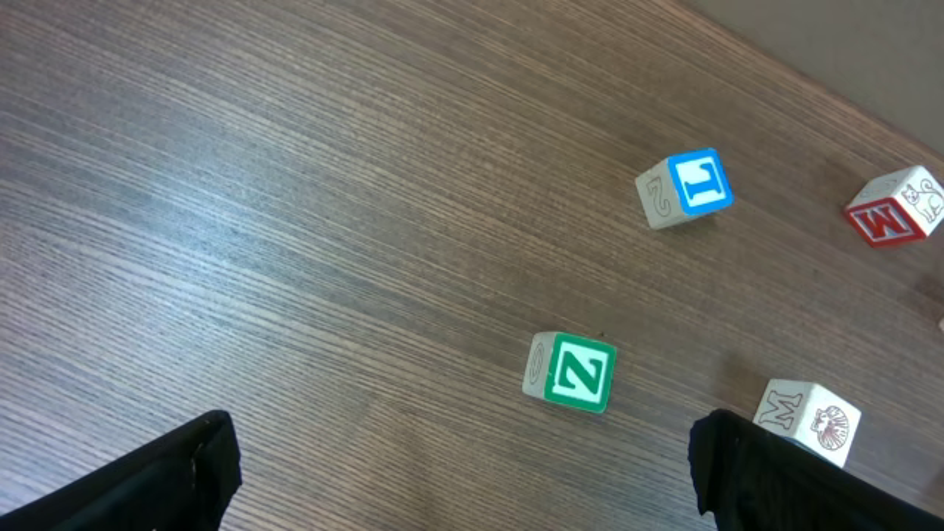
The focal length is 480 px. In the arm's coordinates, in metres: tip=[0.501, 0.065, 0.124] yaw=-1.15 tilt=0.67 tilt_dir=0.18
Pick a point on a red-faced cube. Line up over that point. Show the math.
Red-faced cube: pixel (896, 208)
Spot straight below the gripper: (419, 392)
Offset right in the picture ≈ 0.260 m
Offset up in the picture ≈ 0.098 m
Picture right, in the arm's axes = (cos(yaw), sin(yaw)) = (cos(-1.15), sin(-1.15)) = (0.408, -0.913)
Picture up, in the arm's axes = (-sin(yaw), cos(yaw)) = (0.913, 0.408)
Move = offset right × picture right + offset up × picture up = 0.260 × (0.408, -0.913) + 0.098 × (0.913, 0.408) = (0.196, -0.197) m
Target = tip + move = (0.501, 0.065) + (0.196, -0.197) = (0.697, -0.132) m
Distance to move = √(0.196² + (-0.197)²) = 0.278 m
Lined up before moving (within 0.02 m)? 0.278 ≥ 0.02, so no
